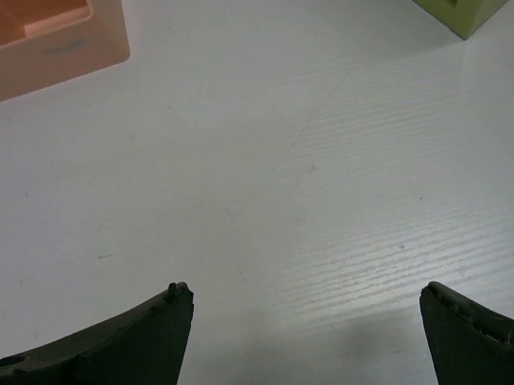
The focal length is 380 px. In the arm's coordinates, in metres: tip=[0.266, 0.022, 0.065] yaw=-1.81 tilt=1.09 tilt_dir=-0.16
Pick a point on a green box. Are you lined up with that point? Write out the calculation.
Green box: at (463, 16)
Where the gripper would land, going straight down: (326, 302)
Error right in the image ~ 0.094 m
Error up in the image ~ 0.177 m
Image right, in the arm's axes = (cos(yaw), sin(yaw)) = (cos(-1.81), sin(-1.81)) = (-0.237, -0.972)
Image up, in the arm's axes = (-sin(yaw), cos(yaw)) = (0.972, -0.237)
Move = error right * image right + error up * image up = 0.094 * (-0.237, -0.972) + 0.177 * (0.972, -0.237) = (0.150, -0.133) m
New position = tip + move = (0.266, 0.022) + (0.150, -0.133) = (0.416, -0.111) m
Length of the move = sqrt(0.150**2 + (-0.133)**2) = 0.200 m
Lined up (within 0.02 m)? 0.200 >= 0.02, so no
